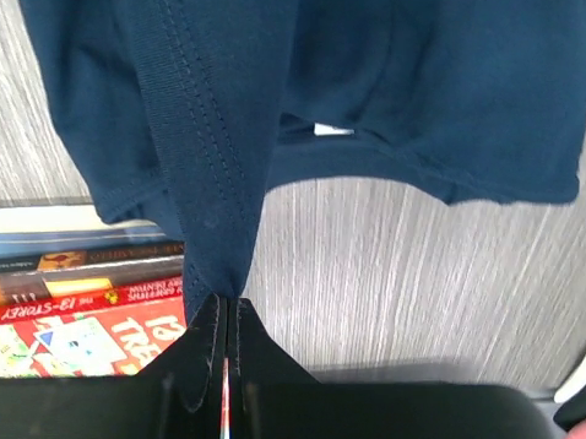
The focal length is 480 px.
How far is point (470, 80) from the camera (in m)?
0.220
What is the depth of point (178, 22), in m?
0.142
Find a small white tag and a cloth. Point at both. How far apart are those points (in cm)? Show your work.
Small white tag: at (330, 130), depth: about 24.1 cm
Cloth: at (213, 136), depth: about 14.7 cm
Difference in the image plane: about 5.9 cm
Depth difference = 24.1 - 14.7 = 9.4 cm
Distance = sqrt(difference in the image plane^2 + depth difference^2) = sqrt(5.9^2 + 9.4^2) = 11.1 cm
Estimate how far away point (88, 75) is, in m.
0.211
